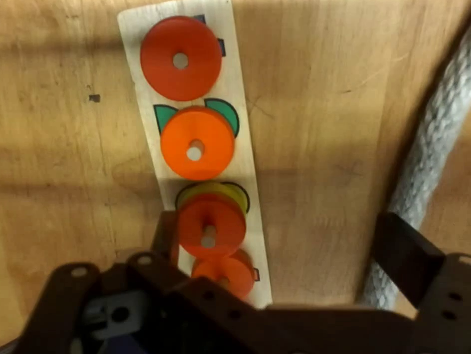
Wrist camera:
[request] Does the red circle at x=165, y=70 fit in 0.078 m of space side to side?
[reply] yes
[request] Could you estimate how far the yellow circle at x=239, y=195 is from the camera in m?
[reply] around 0.194 m
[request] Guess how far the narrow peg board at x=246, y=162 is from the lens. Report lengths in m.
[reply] around 0.197 m
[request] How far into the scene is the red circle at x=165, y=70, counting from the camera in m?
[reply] around 0.163 m
